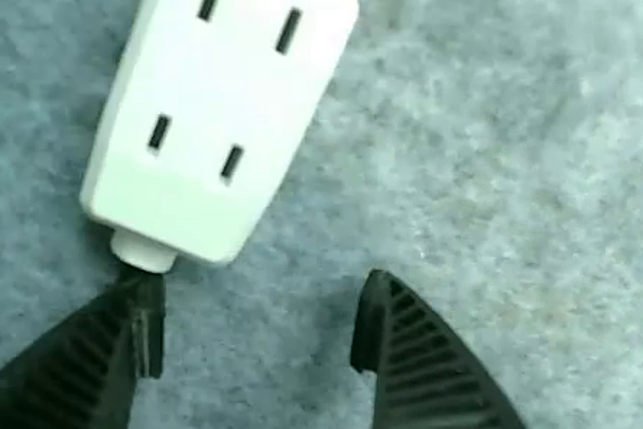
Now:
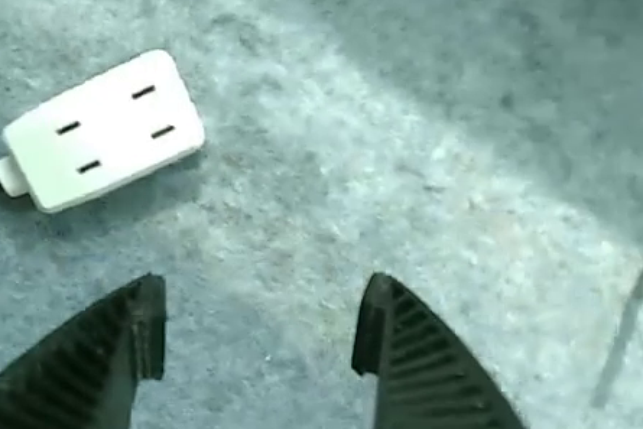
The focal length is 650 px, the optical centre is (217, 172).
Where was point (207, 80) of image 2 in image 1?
out of view
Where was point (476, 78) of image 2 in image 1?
out of view
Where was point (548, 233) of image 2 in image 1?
out of view
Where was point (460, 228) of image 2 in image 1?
out of view
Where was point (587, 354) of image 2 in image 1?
out of view
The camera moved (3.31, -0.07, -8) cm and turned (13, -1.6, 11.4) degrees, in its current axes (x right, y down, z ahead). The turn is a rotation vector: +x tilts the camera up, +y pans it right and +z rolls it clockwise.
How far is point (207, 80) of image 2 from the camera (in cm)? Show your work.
Same point in image 1: out of view, so can't triangulate
Depth ≈ 19.3 cm
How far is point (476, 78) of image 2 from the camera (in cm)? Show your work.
Same point in image 1: out of view, so can't triangulate
Depth ≈ 20.0 cm
